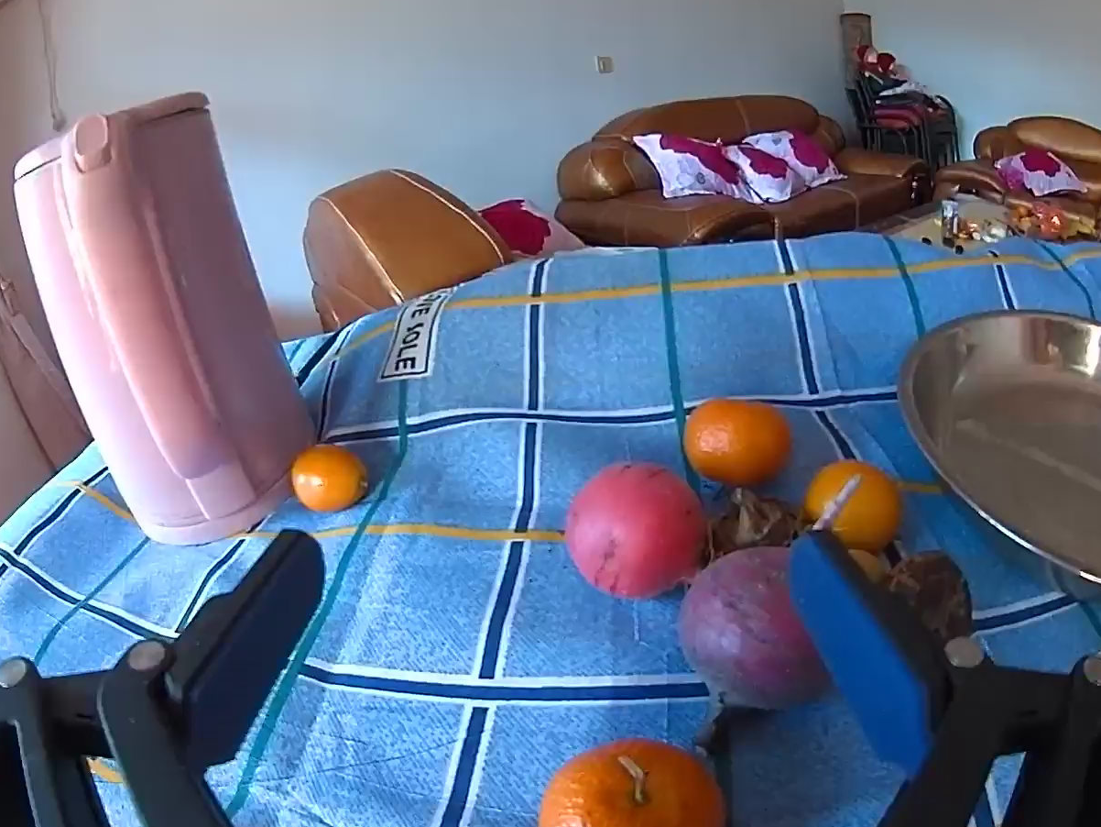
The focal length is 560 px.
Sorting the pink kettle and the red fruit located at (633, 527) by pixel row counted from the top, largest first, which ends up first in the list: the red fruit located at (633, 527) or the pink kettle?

The red fruit.

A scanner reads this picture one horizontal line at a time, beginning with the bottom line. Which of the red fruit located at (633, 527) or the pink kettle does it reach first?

The red fruit.

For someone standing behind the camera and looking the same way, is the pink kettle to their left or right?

Left.

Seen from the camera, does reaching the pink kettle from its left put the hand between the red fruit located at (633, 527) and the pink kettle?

No.

